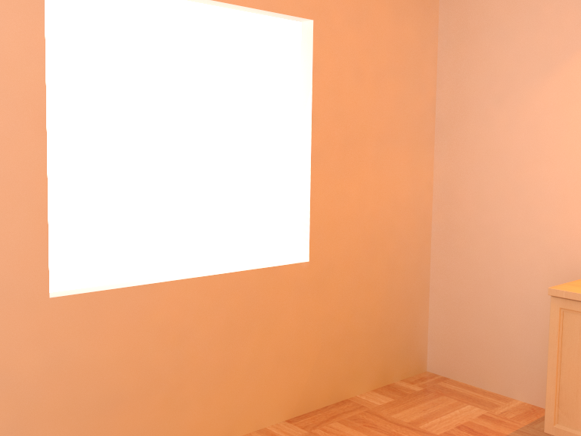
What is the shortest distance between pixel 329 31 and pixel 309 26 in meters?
0.13

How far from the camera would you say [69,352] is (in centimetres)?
297

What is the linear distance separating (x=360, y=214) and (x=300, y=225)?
43 centimetres

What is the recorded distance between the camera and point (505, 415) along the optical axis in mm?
3928

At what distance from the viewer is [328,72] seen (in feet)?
12.5

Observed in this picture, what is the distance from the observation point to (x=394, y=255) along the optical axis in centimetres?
435

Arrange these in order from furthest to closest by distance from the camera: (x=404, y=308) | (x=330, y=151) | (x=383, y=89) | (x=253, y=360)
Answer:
(x=404, y=308) → (x=383, y=89) → (x=330, y=151) → (x=253, y=360)

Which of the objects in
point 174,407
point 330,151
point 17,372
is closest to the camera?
point 17,372

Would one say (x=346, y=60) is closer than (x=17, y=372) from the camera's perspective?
No

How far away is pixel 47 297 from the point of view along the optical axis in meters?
2.88

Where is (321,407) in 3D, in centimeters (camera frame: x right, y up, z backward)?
(18, -113, -403)

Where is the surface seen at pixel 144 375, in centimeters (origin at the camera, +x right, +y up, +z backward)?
(-69, -74, -322)

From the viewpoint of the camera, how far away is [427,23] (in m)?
4.36

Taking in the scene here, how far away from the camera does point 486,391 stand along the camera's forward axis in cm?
430

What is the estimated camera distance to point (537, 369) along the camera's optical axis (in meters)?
4.04

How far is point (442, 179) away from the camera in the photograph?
4.49 metres

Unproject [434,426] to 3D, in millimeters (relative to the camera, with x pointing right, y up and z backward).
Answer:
(812, -1173, -3766)

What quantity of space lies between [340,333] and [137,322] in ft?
4.54

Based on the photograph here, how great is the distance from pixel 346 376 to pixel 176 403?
1.21 meters

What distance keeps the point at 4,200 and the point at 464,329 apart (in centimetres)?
297

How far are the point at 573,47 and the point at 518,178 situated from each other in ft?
2.70

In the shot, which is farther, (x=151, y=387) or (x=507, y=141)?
(x=507, y=141)

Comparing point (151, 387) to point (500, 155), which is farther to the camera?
point (500, 155)
